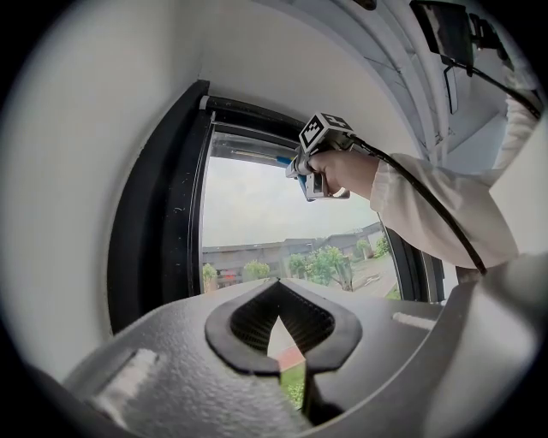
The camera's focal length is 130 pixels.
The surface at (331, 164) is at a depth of 0.205 m.
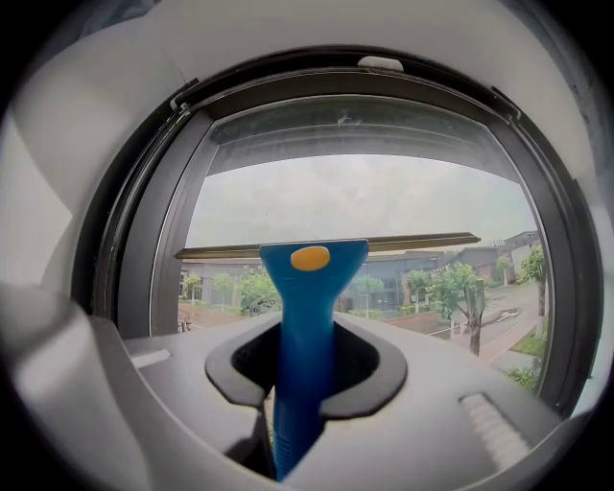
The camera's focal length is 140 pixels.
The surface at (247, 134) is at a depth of 0.243 m.
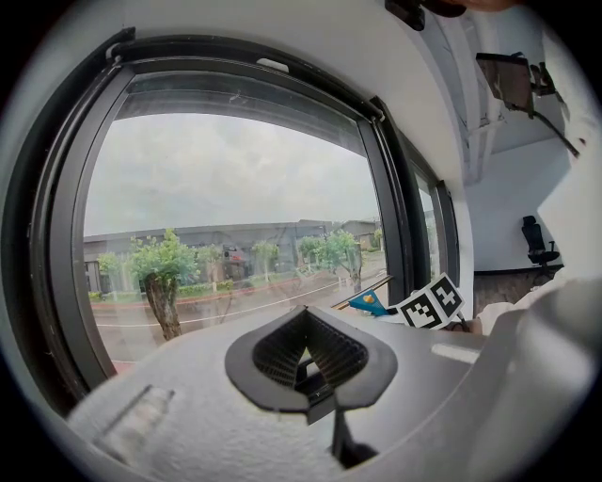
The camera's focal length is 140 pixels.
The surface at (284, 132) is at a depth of 0.317 m.
